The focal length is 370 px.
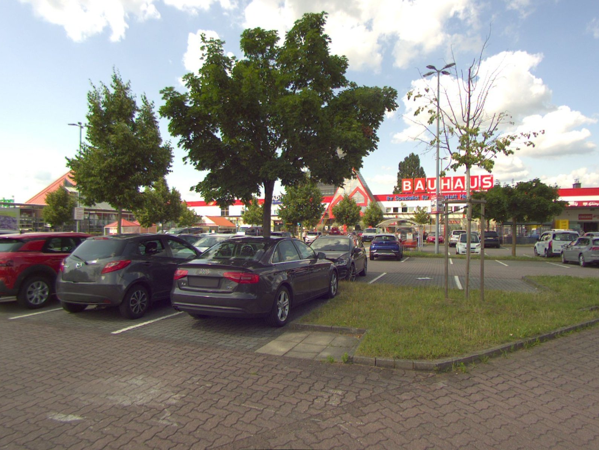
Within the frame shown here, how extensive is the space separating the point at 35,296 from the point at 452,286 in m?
9.34

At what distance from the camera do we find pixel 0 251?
6.83 m

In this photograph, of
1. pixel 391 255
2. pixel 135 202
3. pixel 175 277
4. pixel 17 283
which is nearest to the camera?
pixel 175 277

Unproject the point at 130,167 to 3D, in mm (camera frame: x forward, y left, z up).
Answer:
(12330, 5735, 1887)

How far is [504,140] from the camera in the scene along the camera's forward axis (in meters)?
6.72

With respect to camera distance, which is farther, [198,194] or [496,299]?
[198,194]

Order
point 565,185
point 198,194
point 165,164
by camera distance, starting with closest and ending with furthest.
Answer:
point 198,194 < point 165,164 < point 565,185

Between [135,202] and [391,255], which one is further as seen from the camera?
[391,255]

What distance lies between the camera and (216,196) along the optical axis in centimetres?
1150

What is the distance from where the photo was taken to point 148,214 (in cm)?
3252

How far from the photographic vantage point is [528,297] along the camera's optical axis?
25.4ft

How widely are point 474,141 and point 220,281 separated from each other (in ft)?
16.6

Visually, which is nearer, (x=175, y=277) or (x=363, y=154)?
(x=175, y=277)

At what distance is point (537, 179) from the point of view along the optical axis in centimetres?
2291

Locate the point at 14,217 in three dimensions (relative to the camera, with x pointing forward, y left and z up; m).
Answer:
(42.66, 33.96, 0.88)

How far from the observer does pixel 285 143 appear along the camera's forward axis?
10.3m

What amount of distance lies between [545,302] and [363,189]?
68791mm

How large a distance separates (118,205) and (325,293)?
8.43 m

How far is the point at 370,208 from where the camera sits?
202 ft

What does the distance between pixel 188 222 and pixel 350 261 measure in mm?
45924

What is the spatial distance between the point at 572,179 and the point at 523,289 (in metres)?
76.6

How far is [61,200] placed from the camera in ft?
125

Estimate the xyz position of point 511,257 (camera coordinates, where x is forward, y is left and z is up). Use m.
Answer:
(22.73, -12.82, -1.90)
